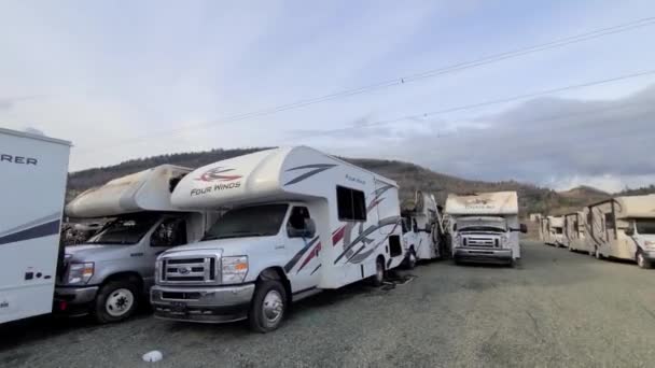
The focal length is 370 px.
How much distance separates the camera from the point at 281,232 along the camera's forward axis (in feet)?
22.0

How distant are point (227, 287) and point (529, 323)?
16.5 feet

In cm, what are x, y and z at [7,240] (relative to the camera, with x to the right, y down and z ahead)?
(-450, 79, 523)

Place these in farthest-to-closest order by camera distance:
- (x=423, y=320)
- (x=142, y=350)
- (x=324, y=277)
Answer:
(x=324, y=277) > (x=423, y=320) > (x=142, y=350)

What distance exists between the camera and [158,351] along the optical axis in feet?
17.3

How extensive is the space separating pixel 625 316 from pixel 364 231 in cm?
538

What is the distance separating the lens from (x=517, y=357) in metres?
4.72

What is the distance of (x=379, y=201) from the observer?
10.9m

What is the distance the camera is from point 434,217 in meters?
18.7

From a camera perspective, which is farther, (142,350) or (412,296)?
(412,296)

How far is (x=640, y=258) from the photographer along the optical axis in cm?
1507

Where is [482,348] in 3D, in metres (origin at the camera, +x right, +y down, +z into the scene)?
(2.11, 2.24, 5.09)

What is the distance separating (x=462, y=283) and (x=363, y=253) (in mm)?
3299

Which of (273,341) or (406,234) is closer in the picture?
(273,341)

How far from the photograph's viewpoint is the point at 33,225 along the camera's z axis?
553cm

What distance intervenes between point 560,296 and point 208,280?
7891mm

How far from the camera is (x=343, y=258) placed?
8266mm

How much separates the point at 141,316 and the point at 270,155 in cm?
406

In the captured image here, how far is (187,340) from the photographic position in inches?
227

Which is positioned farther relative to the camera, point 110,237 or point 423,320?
point 110,237

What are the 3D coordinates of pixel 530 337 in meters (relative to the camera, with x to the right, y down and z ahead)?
(3.02, 2.28, 5.54)

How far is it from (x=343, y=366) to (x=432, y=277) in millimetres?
8087

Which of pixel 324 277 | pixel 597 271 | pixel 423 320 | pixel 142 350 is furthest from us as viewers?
pixel 597 271
